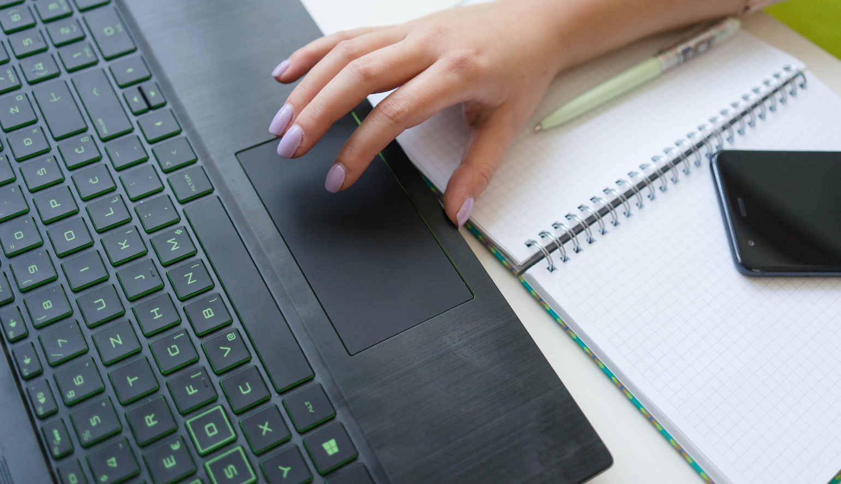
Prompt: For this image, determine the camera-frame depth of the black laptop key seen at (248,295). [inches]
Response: The depth is 13.9 inches.

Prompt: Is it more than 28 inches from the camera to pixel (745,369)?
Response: No

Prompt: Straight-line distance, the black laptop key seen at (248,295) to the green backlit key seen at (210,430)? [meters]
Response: They're about 0.062 meters apart.

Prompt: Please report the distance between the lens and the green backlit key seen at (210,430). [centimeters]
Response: Depth: 32.6 centimeters.

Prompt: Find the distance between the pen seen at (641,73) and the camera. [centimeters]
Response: 46.3 centimeters, roughly.

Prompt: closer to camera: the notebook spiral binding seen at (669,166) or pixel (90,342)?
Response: Pixel (90,342) is closest.

